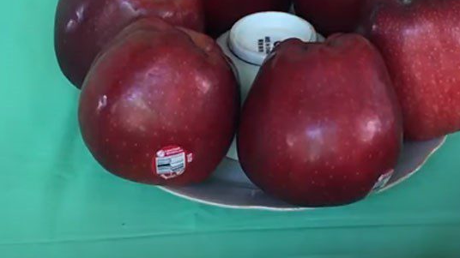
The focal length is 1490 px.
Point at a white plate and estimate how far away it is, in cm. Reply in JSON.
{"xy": [256, 199], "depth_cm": 79.4}
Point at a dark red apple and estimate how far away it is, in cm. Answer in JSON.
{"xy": [320, 122], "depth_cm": 76.1}
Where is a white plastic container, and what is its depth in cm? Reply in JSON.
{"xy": [259, 44], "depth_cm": 84.8}
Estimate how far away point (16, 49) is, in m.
0.919
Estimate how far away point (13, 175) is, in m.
0.829
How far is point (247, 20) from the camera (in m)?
0.859
